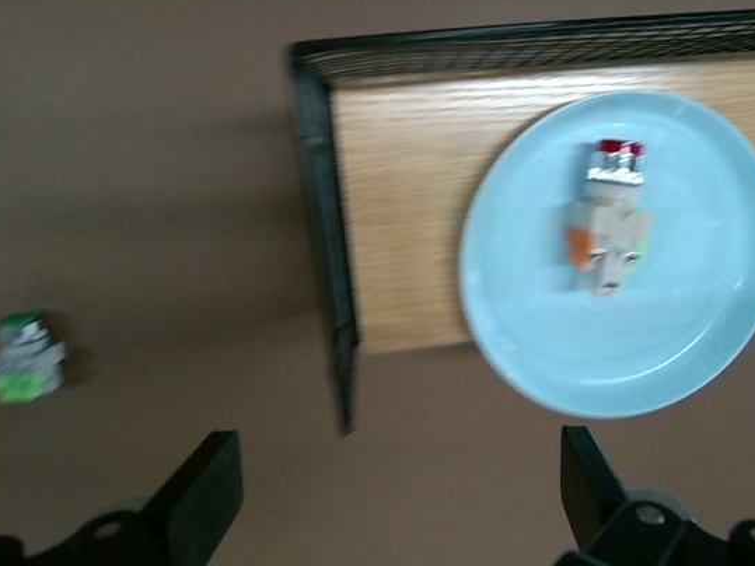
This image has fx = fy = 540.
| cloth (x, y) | no cloth in this image |
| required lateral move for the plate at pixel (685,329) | right |
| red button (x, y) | (619,147) |
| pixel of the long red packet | not visible |
